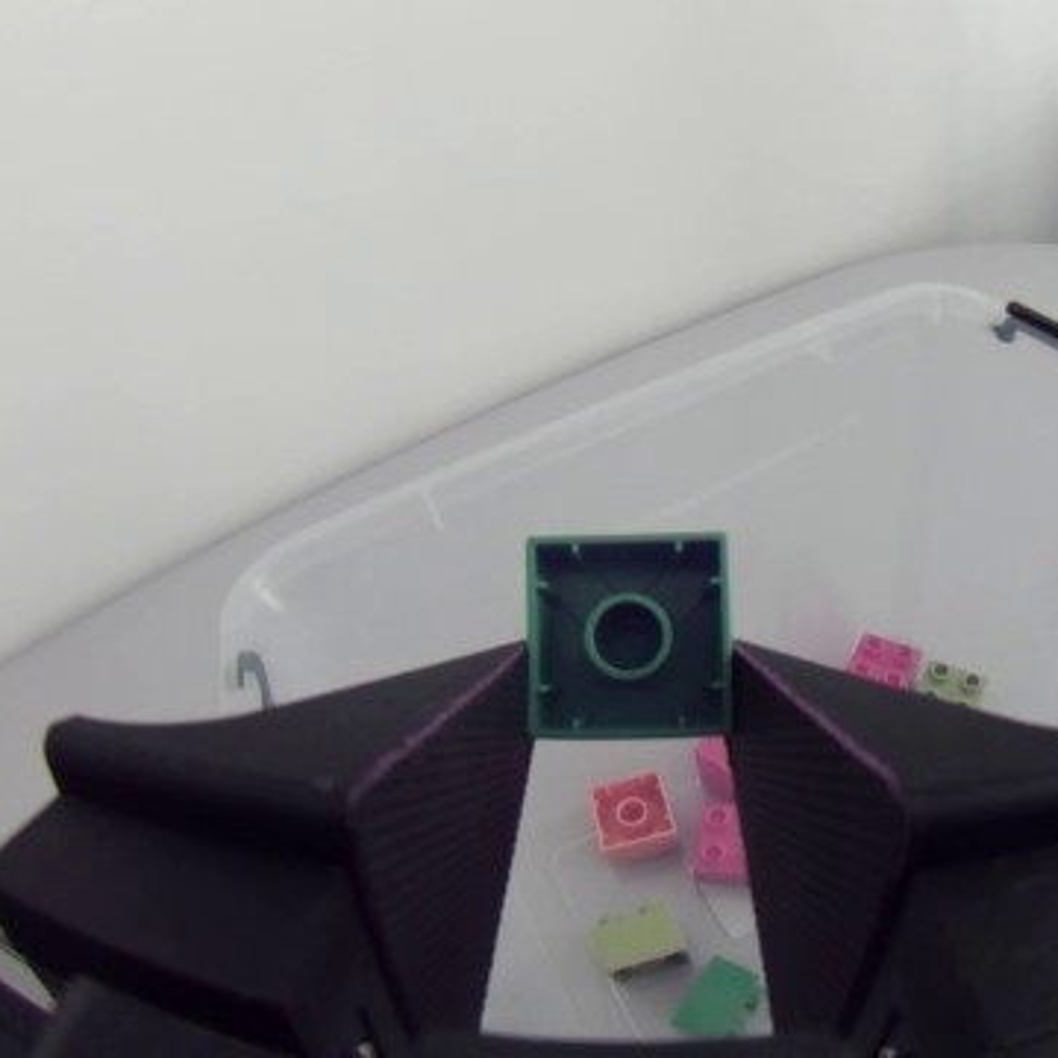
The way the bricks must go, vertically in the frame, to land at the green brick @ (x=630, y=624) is up.
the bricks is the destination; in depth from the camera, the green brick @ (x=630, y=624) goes farther
